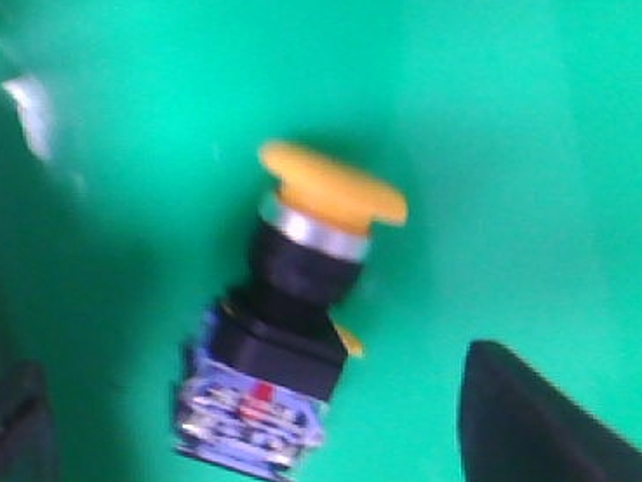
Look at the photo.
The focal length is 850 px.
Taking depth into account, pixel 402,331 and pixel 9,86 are 10.8 centimeters apart.
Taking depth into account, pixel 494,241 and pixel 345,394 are 5.3 centimeters apart.
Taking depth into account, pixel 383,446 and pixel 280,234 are 6.8 centimeters apart.
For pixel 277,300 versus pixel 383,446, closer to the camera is pixel 277,300.
